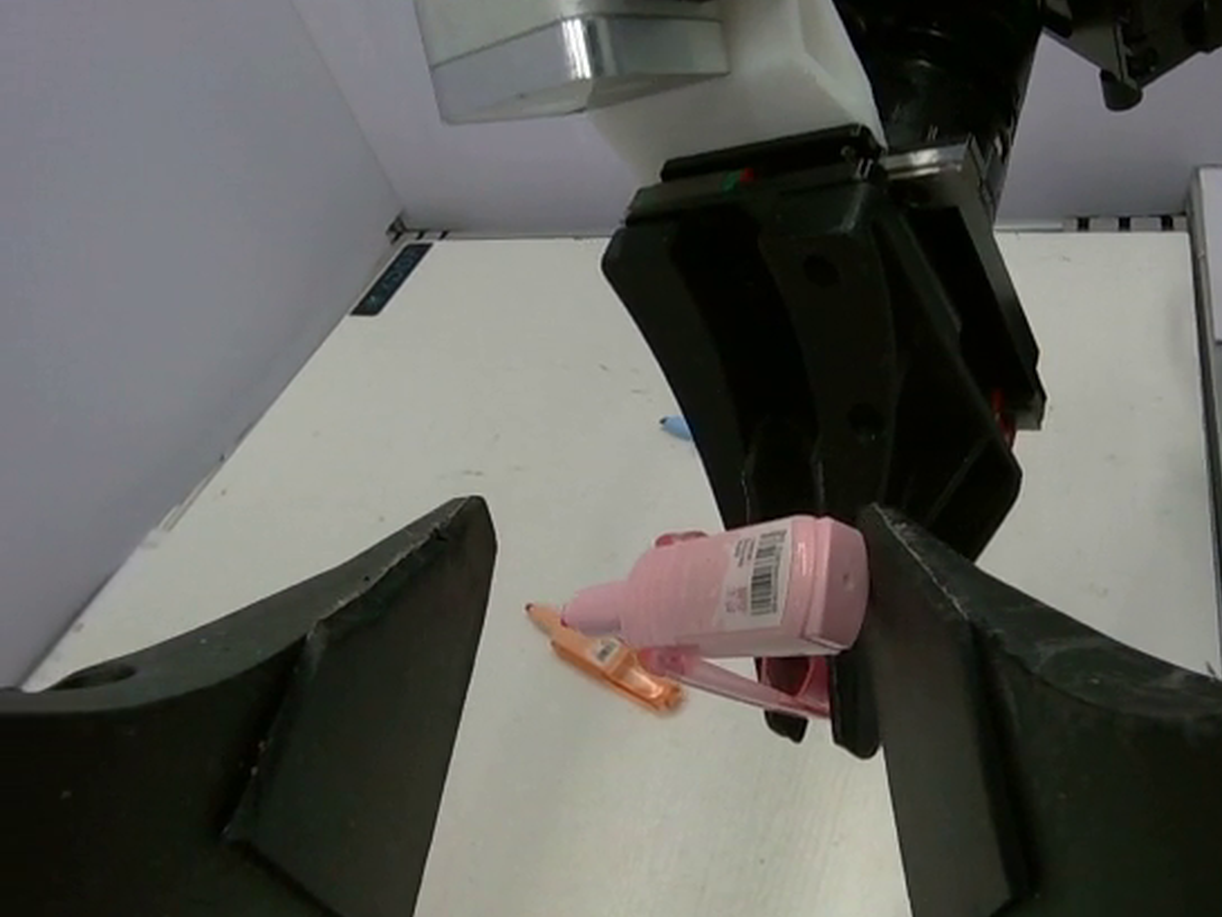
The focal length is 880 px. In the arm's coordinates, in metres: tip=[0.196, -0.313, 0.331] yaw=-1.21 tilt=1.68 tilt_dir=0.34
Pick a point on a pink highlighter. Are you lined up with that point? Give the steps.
Pink highlighter: at (774, 588)
Spot straight below the gripper: (684, 560)
Gap right in the picture ≈ 0.017 m
Gap up in the picture ≈ -0.015 m
Picture right, in the arm's axes = (cos(yaw), sin(yaw)) = (cos(-1.21), sin(-1.21)) = (0.353, -0.936)
Picture up, in the arm's axes = (-sin(yaw), cos(yaw)) = (0.936, 0.353)
Move = gap right × picture right + gap up × picture up = 0.017 × (0.353, -0.936) + (-0.015) × (0.936, 0.353) = (-0.008, -0.021) m
Target = tip + move = (0.196, -0.313) + (-0.008, -0.021) = (0.188, -0.334) m
Distance to move = √((-0.008)² + (-0.021)²) = 0.022 m
Lined up (within 0.02 m)? 0.022 ≥ 0.02, so no
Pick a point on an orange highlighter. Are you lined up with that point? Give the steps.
Orange highlighter: at (606, 660)
Spot straight below the gripper: (684, 560)
Gap right in the picture ≈ -0.119 m
Gap up in the picture ≈ 0.163 m, ignoring height (the point only appears below the landing spot because of the viewpoint)
Picture right, in the arm's axes = (cos(yaw), sin(yaw)) = (cos(-1.21), sin(-1.21)) = (0.353, -0.936)
Picture up, in the arm's axes = (-sin(yaw), cos(yaw)) = (0.936, 0.353)
Move = gap right × picture right + gap up × picture up = -0.119 × (0.353, -0.936) + 0.163 × (0.936, 0.353) = (0.111, 0.169) m
Target = tip + move = (0.196, -0.313) + (0.111, 0.169) = (0.307, -0.144) m
Distance to move = √(0.111² + 0.169²) = 0.202 m
Lined up (within 0.02 m)? 0.202 ≥ 0.02, so no
